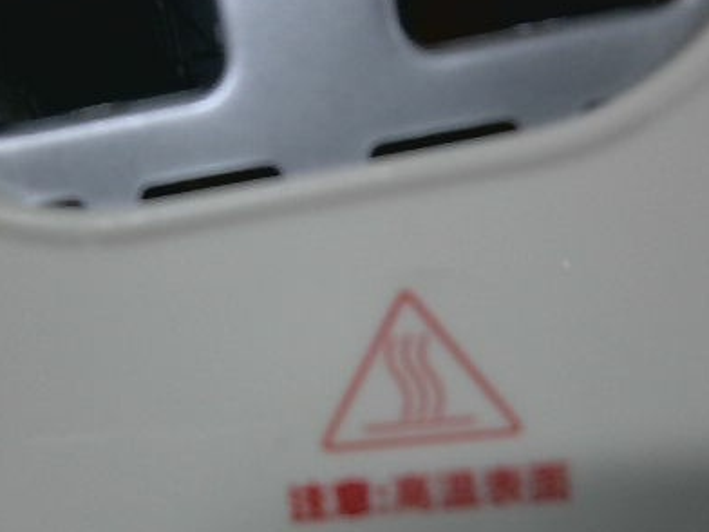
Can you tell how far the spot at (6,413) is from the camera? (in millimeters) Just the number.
79
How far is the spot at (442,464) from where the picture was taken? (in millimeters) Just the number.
76
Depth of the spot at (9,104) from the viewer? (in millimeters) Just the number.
84
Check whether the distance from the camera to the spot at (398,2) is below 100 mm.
yep
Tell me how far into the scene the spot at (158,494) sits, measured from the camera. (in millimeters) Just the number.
79
